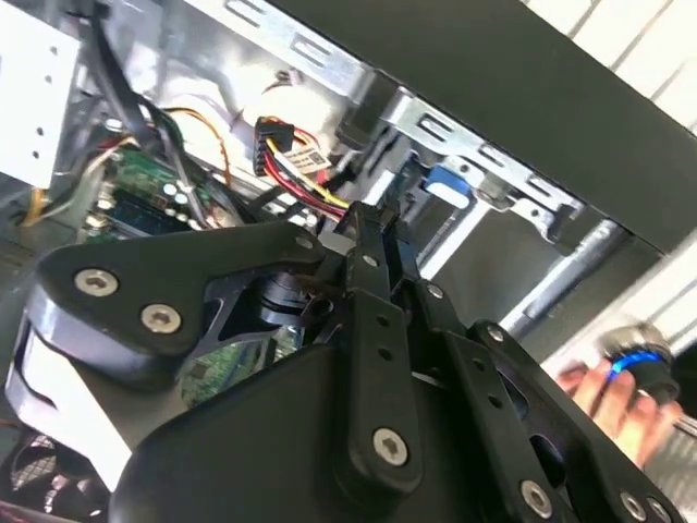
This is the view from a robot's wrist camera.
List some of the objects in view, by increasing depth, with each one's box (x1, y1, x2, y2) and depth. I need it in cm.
1. green circuit board: [81, 149, 296, 406], 32.3 cm
2. black computer fan: [8, 433, 109, 523], 33.3 cm

